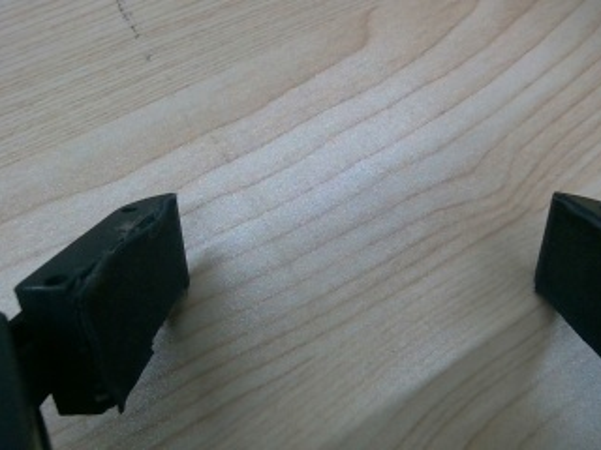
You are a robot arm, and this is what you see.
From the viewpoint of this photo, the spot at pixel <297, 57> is 5.0 inches away.
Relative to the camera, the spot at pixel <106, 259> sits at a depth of 2.6 inches.
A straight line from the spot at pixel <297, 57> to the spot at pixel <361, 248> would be 2.6 inches long.
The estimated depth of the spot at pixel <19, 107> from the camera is 4.9 inches.
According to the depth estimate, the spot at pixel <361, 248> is 3.9 inches from the camera.
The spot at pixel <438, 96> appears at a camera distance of 4.6 inches.
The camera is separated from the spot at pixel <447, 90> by 4.7 inches.
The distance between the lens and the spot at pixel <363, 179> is 4.2 inches.
